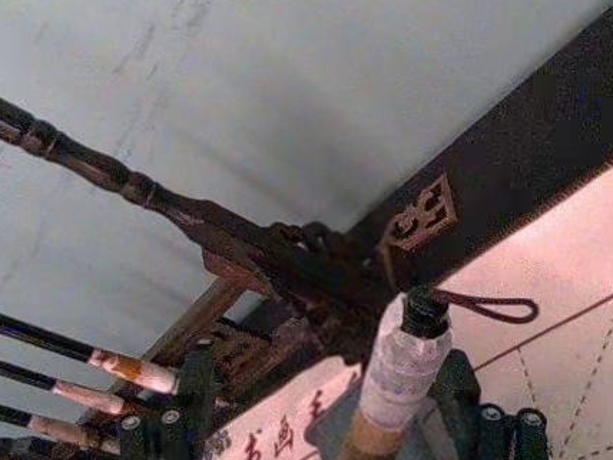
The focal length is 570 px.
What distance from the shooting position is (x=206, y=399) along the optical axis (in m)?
0.152

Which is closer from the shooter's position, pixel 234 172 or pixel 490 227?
pixel 490 227

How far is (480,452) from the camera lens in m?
0.132

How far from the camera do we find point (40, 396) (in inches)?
23.25

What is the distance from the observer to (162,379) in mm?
294

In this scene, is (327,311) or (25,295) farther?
(25,295)

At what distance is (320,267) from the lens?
0.867 feet

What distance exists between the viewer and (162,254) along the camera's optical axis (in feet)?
1.407

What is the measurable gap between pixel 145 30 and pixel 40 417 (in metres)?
0.226

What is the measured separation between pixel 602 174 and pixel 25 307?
443 millimetres

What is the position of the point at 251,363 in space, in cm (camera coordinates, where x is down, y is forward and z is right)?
(7.1, 30.7, -2.9)

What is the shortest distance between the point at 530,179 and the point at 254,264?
0.471 feet

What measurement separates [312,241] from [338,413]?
87 millimetres

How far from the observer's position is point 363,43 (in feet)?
0.995

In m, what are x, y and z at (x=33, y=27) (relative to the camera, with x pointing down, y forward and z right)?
(-0.108, 0.290, -0.145)

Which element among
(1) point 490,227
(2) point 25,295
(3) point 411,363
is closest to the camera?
(3) point 411,363

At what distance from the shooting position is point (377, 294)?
284 mm

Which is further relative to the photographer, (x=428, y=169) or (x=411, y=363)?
(x=428, y=169)

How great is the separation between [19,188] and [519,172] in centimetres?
31.6

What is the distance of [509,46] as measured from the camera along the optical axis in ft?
1.002

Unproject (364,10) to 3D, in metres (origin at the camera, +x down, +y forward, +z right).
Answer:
(-0.115, 0.289, 0.031)

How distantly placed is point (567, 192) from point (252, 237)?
14.3 centimetres

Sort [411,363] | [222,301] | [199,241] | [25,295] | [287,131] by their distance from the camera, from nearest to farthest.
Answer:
[411,363], [199,241], [222,301], [287,131], [25,295]
